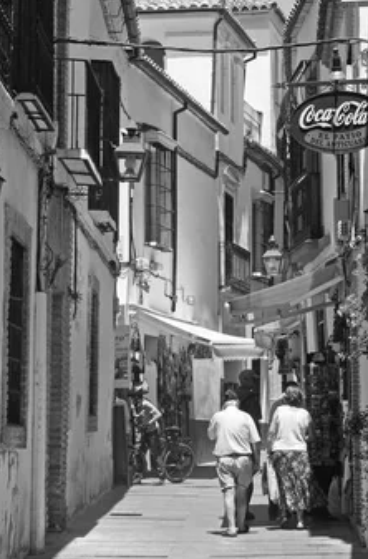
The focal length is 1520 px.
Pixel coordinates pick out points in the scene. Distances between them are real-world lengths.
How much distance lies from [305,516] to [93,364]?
431cm

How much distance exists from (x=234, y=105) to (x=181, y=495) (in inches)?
718

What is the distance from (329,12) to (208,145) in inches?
556

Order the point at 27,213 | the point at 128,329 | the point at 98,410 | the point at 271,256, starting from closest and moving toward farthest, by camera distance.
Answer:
the point at 27,213 < the point at 98,410 < the point at 128,329 < the point at 271,256

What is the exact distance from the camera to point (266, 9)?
135 feet

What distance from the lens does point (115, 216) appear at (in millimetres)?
22570

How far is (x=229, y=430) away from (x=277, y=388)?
74.9 feet

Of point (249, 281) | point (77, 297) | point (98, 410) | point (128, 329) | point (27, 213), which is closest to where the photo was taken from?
point (27, 213)

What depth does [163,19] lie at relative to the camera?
35.1 m

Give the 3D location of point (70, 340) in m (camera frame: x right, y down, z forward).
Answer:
(-1.27, 0.68, 17.01)

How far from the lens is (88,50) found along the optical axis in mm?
18803

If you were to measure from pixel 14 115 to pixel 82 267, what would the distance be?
18.7 ft

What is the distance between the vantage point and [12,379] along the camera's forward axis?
1391cm

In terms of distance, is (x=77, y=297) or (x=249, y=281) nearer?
(x=77, y=297)

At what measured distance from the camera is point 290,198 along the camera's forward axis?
30.0 metres

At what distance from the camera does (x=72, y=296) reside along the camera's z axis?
17.0 meters

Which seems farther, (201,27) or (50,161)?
(201,27)

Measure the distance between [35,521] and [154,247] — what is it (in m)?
14.6

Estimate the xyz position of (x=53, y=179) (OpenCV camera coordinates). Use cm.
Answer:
(-133, -101, 1550)

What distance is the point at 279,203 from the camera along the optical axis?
4499 cm

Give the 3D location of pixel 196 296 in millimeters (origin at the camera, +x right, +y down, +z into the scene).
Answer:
(270, 358, 33029)

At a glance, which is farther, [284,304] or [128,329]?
[128,329]

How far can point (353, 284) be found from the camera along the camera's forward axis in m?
16.1
